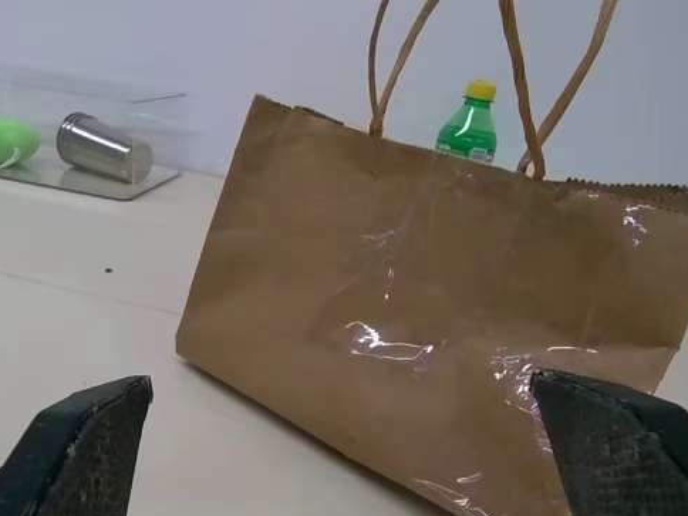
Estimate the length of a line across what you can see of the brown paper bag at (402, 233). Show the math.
Real size ≈ 20.7 cm
Endpoints: (233, 157), (673, 356)
Apparent size = √((673 − 233)² + (356 − 157)²) = 483 px
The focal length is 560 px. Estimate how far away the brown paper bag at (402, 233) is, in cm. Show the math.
Distance = focal length × real size / apparent size = 560 × 20.7 / 483 = 24.0 cm
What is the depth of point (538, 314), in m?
0.213
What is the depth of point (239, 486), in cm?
23.0
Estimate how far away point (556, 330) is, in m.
0.210
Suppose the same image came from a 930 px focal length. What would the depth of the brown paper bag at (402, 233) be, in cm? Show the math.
Distance = focal length × real size / apparent size = 930 × 20.7 / 483 = 39.9 cm
